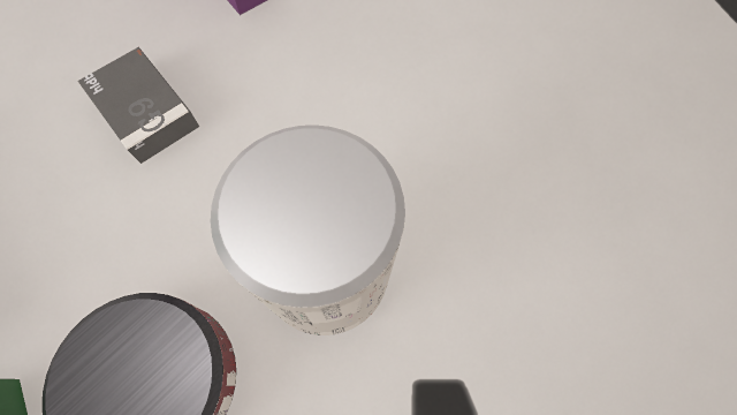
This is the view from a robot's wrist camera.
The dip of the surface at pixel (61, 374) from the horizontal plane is 0 deg.
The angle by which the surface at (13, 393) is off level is 90 deg.
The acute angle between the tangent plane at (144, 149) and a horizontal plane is 90 deg.
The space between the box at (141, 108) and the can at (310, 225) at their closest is 9.6 centimetres.
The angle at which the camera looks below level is 69 deg.
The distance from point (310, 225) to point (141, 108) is 18.4 centimetres.
